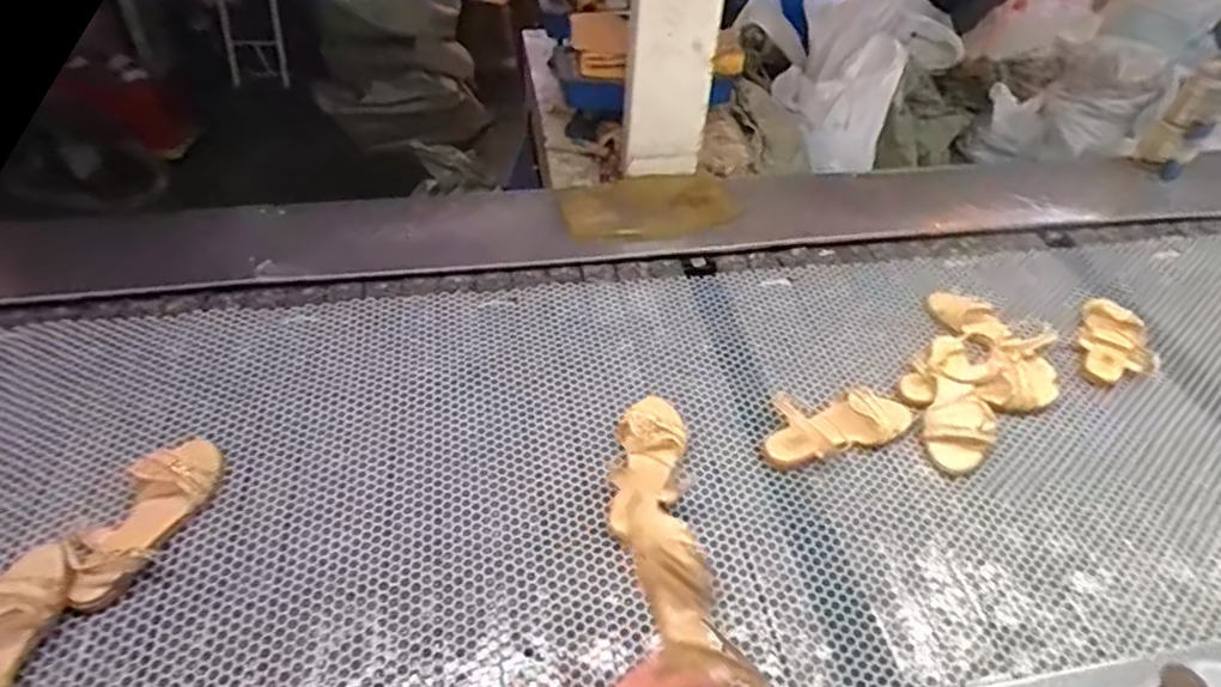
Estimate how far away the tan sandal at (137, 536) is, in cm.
91.1
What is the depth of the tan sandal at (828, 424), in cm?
110.5
